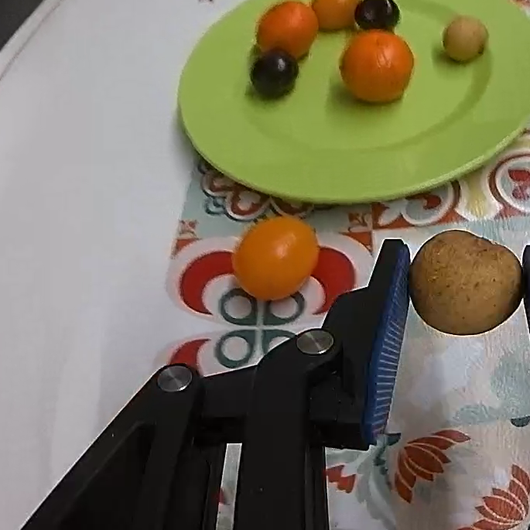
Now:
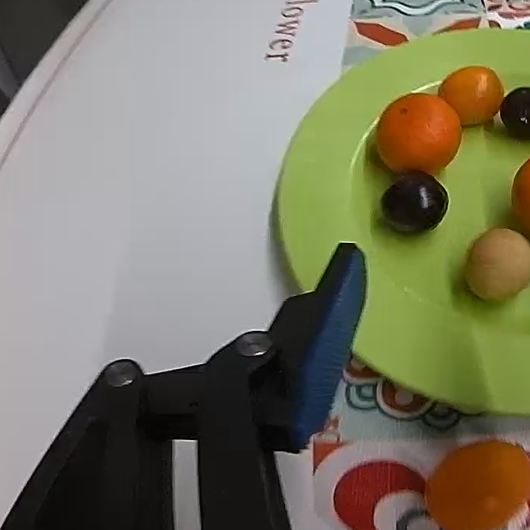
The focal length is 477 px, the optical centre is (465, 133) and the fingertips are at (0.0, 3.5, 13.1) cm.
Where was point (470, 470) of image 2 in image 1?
[263, 232]
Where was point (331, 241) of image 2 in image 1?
[212, 105]
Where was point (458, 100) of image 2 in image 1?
[322, 7]
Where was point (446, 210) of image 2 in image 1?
[297, 80]
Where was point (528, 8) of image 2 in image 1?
out of view
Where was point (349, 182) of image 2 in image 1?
[238, 73]
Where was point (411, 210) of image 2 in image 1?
[270, 75]
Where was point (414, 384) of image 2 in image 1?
[249, 183]
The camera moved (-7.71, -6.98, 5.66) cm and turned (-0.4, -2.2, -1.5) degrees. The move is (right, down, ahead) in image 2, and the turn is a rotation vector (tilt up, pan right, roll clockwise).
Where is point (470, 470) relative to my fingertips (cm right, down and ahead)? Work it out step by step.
Same point in image 1: (263, 232)
Lens distortion: too large to triangulate
Estimated depth ≈ 12.3 cm
Right of the camera ≈ 0.1 cm
Down from the camera ≈ 10.6 cm
Offset = (right, down, depth) - fingertips = (0.1, 10.6, 12.3) - (0.0, 3.5, 13.1) = (0.1, 7.1, -0.8) cm
Between the fingers? no
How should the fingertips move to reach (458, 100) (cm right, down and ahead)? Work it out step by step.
Same point in image 1: (322, 7)
Lens distortion: too large to triangulate
Estimated depth ≈ 24.2 cm
Right of the camera = (x - centre x) · depth / focal length = (458 - 465) · 24.2 / 477 = -0.4 cm
Down from the camera = (y - centre y) · depth / focal length = (100 - 133) · 24.2 / 477 = -1.7 cm
Offset = (right, down, depth) - fingertips = (-0.4, -1.7, 24.2) - (0.0, 3.5, 13.1) = (-0.4, -5.2, 11.1) cm
Between the fingers? no
